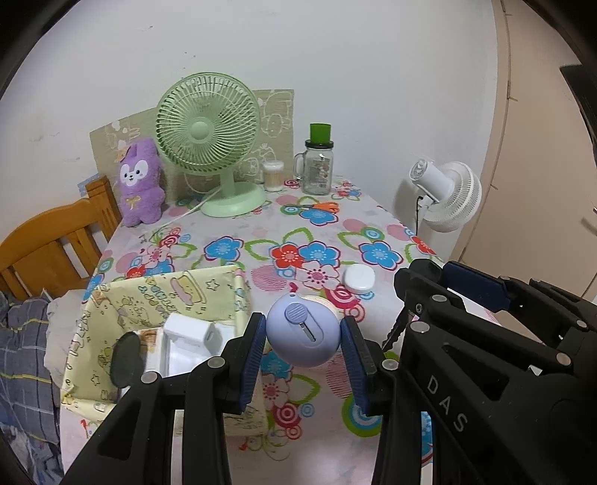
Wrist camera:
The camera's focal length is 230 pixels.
Comparing how far the point at (312, 287) and the point at (474, 275) are from the camera, the nearer is the point at (474, 275).
The estimated distance from the point at (303, 366) to the point at (393, 96) is 83.7 cm.
Checking the point at (291, 256) against the point at (303, 366), the one with less depth is the point at (303, 366).
The distance from the camera to the point at (407, 261) is 39.1 cm.
The distance from the point at (407, 261) to the point at (356, 212) is 18.8 cm.
The picture puts the point at (356, 212) at a depth of 52.4 cm.
